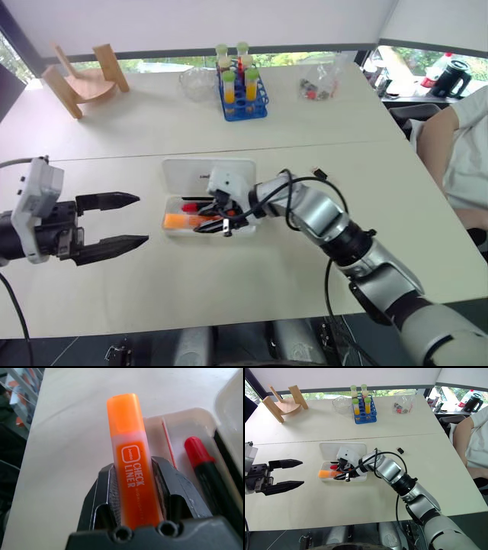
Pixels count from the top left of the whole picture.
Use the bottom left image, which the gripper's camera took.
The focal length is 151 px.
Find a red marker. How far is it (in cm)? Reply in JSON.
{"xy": [203, 468], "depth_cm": 12.4}
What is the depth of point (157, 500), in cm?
8.7
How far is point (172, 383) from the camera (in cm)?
21.9
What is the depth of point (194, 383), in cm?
21.0
